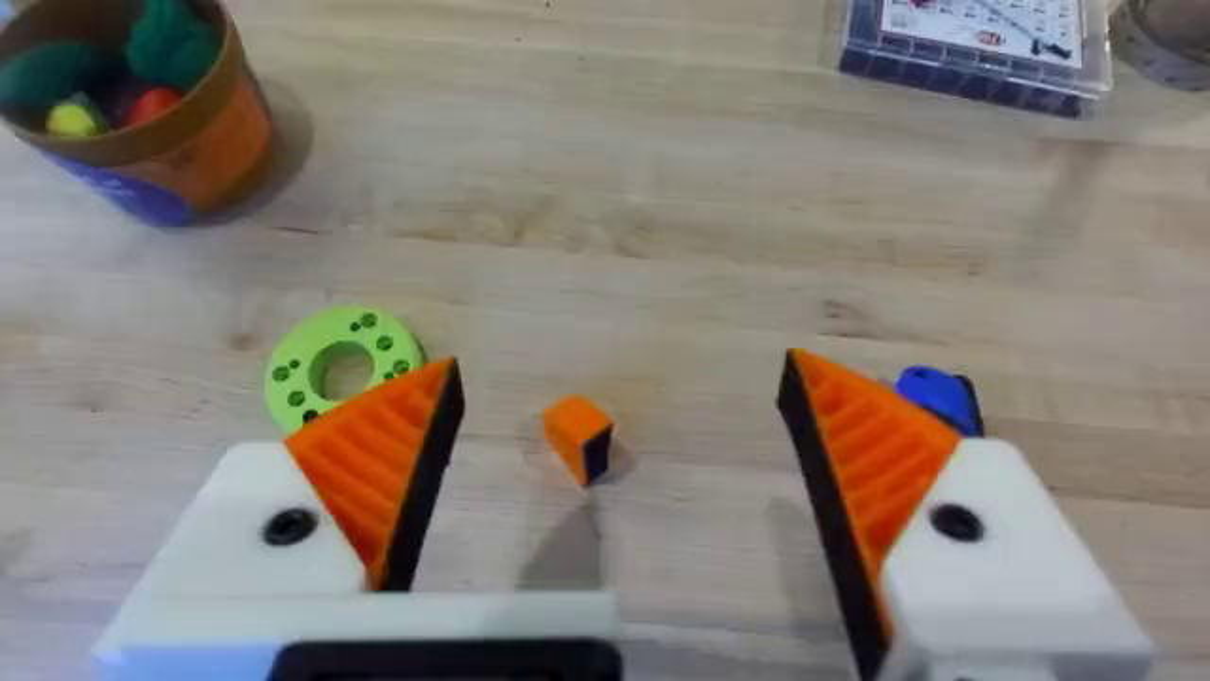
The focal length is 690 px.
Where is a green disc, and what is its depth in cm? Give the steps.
Location: (346, 331)
Endpoints: (264, 392), (399, 323)
Apparent size = √((399 − 264)² + (392 − 323)²) = 152 px
True size ≈ 8.4 cm
Distance from the camera = focal length × true size ÷ apparent size = 690 × 8.4 ÷ 152 = 38.1 cm
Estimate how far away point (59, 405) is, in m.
0.411
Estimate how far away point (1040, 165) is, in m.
0.509
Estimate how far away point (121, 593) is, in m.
0.368
